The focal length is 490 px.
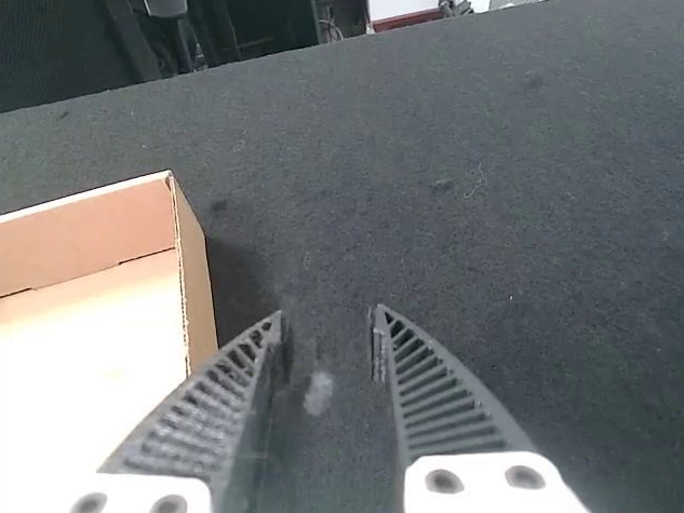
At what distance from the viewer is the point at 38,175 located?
328mm

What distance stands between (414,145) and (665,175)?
5.09 inches

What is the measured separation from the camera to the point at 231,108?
0.338 metres

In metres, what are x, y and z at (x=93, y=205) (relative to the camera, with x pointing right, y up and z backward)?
(-0.115, 0.024, -0.226)

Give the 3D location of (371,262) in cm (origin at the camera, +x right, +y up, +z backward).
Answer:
(1.5, -0.3, -24.7)

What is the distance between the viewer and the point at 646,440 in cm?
18.4

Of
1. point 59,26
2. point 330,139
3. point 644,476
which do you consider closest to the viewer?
point 644,476

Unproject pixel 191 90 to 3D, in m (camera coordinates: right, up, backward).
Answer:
(-0.110, 0.122, -0.358)

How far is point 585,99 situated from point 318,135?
0.159 metres

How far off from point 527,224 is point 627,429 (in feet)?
0.333

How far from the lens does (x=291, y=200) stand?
0.280 m

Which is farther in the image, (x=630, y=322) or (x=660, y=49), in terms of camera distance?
(x=660, y=49)

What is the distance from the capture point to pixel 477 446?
0.299ft

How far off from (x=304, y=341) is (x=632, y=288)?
0.148 m

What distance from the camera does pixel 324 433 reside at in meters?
0.202

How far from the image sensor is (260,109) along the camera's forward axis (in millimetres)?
332

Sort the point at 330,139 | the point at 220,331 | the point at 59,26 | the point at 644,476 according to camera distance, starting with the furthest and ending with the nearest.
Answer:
the point at 59,26 → the point at 330,139 → the point at 220,331 → the point at 644,476

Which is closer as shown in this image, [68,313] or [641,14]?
[68,313]

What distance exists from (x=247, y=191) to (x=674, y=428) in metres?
0.232

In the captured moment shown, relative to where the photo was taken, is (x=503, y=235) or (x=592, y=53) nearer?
(x=503, y=235)

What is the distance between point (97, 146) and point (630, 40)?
0.359 metres

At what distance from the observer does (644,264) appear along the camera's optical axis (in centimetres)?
22.5

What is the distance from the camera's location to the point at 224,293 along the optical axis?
0.818ft
